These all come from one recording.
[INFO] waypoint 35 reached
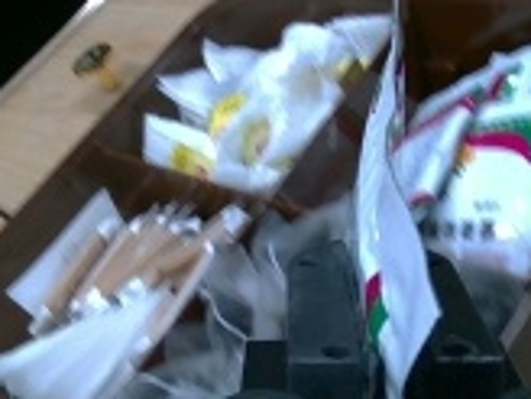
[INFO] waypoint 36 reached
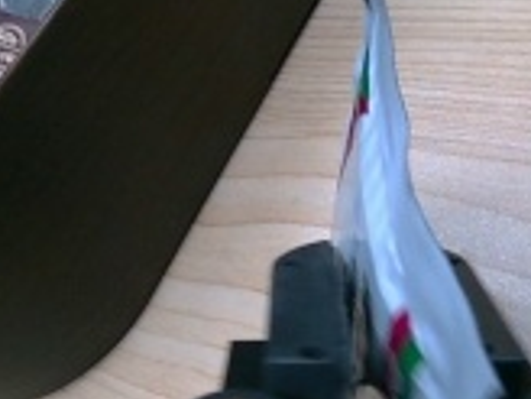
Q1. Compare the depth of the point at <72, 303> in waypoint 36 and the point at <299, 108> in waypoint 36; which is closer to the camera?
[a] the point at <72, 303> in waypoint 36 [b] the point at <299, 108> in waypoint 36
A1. [a]

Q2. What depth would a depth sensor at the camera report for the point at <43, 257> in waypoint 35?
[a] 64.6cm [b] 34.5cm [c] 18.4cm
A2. [b]

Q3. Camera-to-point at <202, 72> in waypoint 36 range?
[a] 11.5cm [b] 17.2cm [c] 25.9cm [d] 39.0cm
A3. [b]

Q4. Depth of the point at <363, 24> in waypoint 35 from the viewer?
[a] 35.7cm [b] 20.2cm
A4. [a]

